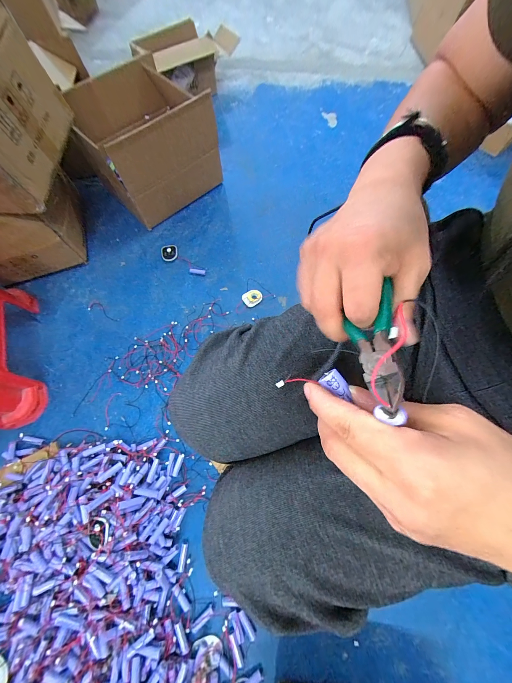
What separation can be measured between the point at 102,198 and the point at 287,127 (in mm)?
789

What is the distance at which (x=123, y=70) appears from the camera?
707mm

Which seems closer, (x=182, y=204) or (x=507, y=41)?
(x=507, y=41)

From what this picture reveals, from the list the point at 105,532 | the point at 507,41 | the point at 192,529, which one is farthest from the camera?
the point at 192,529

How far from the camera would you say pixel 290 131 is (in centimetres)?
105.4

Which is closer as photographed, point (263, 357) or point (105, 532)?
point (263, 357)

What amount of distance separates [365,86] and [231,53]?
0.621m

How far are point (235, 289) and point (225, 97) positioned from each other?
948 mm

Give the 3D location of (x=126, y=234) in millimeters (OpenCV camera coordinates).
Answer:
(-440, -363, 872)

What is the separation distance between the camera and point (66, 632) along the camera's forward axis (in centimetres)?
47.6

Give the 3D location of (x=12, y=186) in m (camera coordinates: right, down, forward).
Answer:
(-0.491, -0.311, 0.514)

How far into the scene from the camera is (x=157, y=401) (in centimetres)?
67.4

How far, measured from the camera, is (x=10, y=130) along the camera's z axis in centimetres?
49.6

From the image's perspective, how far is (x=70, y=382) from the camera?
69.8cm

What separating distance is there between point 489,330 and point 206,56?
141.3 cm

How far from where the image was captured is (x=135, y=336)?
0.739 m

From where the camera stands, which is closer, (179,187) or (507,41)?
(507,41)

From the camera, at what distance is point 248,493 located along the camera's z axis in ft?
0.714

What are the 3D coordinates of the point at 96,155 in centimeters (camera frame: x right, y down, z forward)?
(-40.4, -47.0, 64.7)

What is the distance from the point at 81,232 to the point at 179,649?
106.2 cm

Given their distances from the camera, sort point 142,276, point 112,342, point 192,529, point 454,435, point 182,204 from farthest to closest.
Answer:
point 182,204
point 142,276
point 112,342
point 192,529
point 454,435

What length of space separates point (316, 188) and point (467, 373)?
36.63 inches

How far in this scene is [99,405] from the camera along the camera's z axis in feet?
2.212
